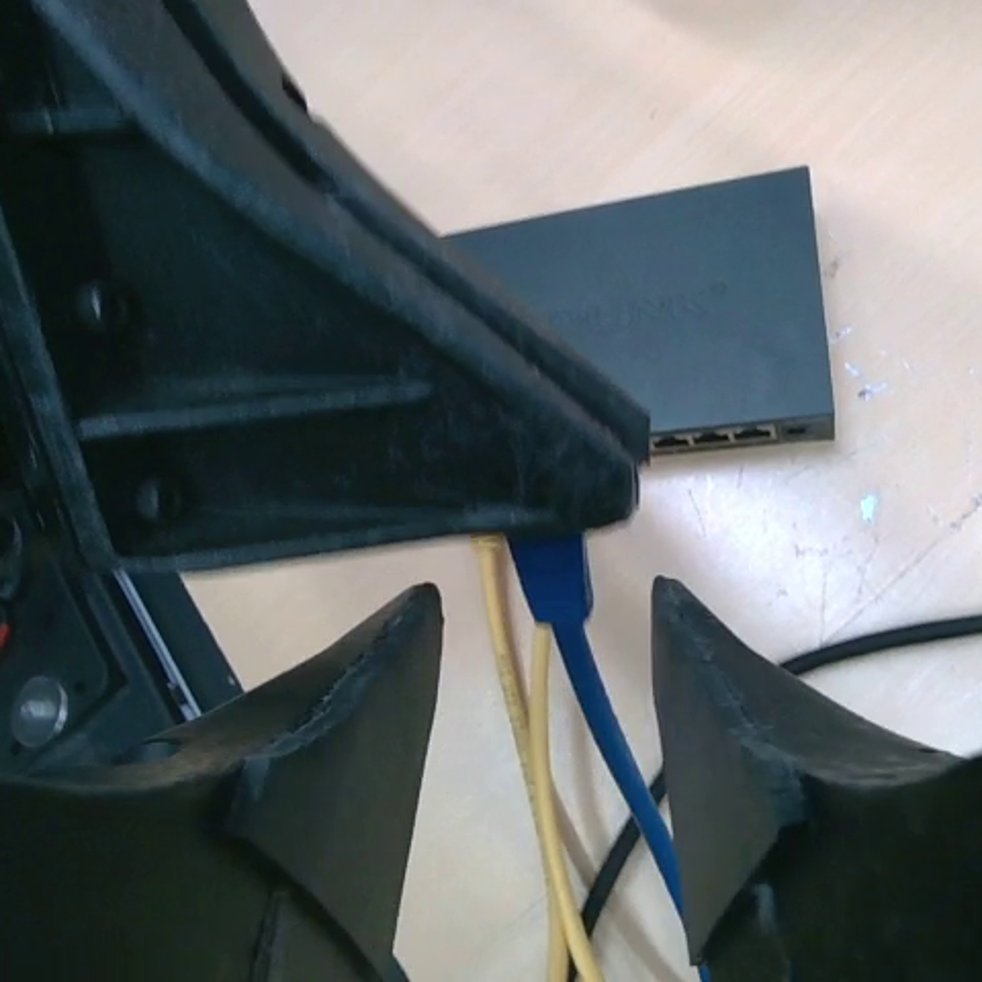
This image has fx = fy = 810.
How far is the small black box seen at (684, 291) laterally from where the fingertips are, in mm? 47 mm to the right
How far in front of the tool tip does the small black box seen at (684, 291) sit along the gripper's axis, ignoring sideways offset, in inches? 6.5 in
